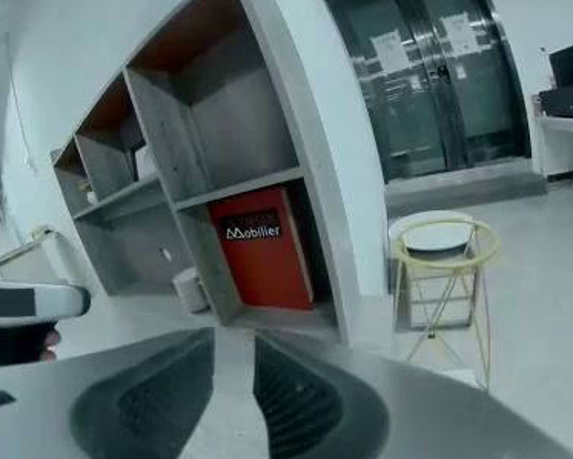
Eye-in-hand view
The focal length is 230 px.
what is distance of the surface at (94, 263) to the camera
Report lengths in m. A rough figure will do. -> 0.70 m
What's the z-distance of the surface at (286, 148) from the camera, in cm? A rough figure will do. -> 40 cm
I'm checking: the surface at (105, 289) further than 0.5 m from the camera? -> yes
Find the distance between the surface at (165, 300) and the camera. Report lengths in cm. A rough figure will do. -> 64 cm
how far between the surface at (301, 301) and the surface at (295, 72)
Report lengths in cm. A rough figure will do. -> 40 cm
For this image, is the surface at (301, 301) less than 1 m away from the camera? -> yes
